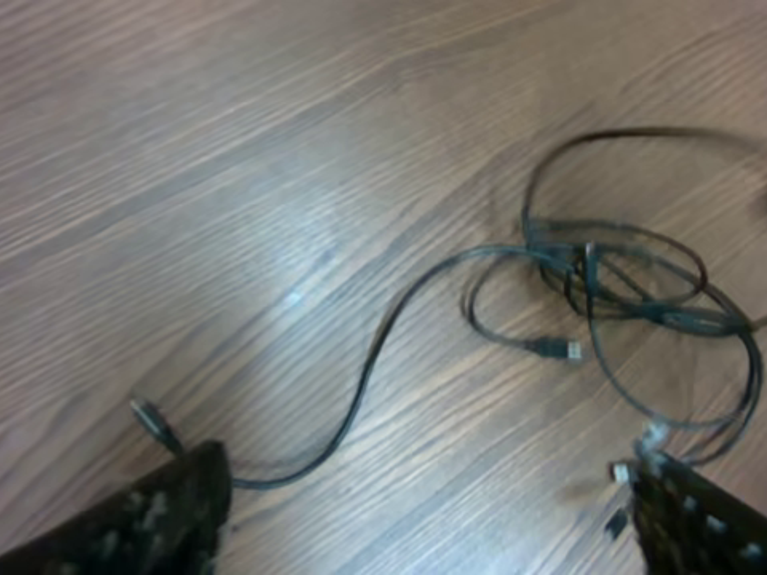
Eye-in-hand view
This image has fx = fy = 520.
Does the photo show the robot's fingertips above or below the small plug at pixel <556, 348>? Below.
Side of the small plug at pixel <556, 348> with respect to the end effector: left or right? Right.
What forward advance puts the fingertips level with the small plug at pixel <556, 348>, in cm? 28.9 cm.
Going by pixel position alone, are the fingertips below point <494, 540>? No.
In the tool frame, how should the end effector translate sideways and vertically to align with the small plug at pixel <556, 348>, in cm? 9.6 cm to the right, 15.9 cm down.
